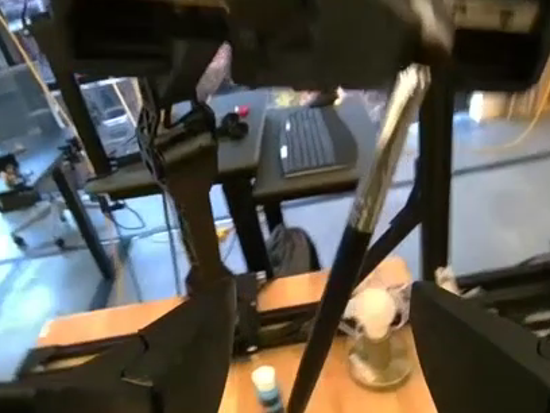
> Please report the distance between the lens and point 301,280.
0.87 metres
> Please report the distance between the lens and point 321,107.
1.48 metres
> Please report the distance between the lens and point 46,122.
2.74 metres
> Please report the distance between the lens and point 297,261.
1.58 metres
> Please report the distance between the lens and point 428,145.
0.56 metres
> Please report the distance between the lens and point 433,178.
0.58 metres
